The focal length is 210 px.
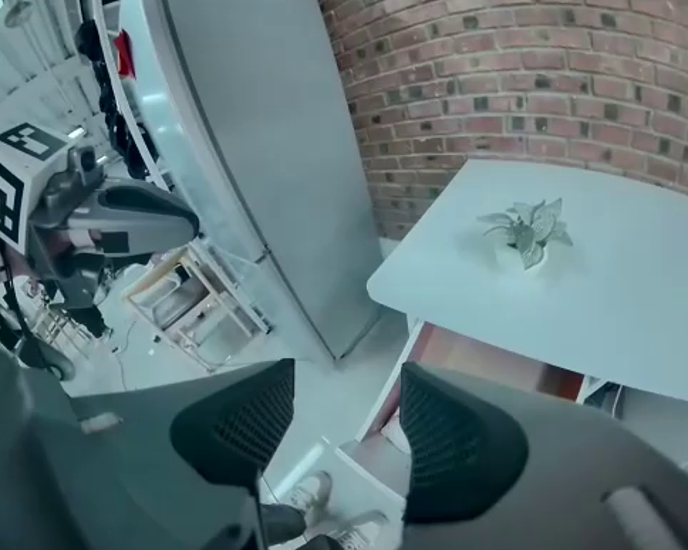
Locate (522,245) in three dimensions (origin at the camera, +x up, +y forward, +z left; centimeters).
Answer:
(2.6, 16.7, -17.0)

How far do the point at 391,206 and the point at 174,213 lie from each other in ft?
2.82

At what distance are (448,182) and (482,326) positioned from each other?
64.0 cm

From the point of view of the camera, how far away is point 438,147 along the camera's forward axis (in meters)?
0.60

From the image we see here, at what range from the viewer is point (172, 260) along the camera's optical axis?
816 millimetres

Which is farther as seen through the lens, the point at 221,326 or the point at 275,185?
the point at 221,326

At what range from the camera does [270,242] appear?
0.56 metres

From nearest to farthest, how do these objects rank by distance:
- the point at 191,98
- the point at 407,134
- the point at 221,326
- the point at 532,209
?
1. the point at 532,209
2. the point at 191,98
3. the point at 407,134
4. the point at 221,326

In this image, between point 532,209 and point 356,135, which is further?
point 356,135

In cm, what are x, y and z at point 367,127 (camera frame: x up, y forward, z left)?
(55.8, 70.3, -8.7)

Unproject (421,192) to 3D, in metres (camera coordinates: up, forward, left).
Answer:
(0.313, 0.754, -0.296)

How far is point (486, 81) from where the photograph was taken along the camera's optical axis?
37.8 centimetres

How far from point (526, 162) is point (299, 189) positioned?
0.67 metres

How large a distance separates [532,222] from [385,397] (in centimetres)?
33.7

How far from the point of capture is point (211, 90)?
1.055ft

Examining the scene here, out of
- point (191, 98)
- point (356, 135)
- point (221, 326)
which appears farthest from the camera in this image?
point (221, 326)

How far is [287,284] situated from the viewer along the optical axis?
65.4cm

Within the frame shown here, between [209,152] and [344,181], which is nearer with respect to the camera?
[209,152]

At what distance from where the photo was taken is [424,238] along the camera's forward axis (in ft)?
1.04

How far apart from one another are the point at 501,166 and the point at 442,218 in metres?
0.34

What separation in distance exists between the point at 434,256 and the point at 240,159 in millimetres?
462

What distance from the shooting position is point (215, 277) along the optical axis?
3.512 ft

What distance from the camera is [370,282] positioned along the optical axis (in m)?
0.28
